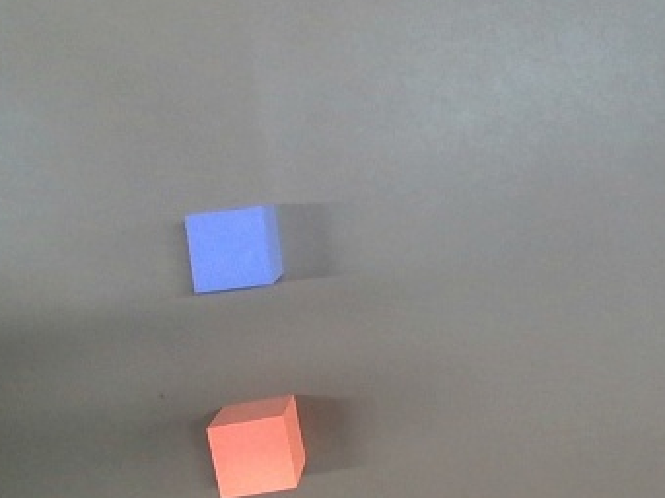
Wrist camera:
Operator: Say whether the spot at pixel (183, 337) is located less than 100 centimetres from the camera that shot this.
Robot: Yep.
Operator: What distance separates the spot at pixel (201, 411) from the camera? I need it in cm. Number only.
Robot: 66.5
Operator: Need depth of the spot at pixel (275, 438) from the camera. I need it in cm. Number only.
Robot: 60.1
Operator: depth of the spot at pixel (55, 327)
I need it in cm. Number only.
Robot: 66.9
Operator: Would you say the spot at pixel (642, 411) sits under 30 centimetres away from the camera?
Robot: Nope.
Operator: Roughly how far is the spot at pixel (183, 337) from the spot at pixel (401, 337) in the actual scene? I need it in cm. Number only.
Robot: 18.6
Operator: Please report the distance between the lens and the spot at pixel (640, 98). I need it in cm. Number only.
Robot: 59.8
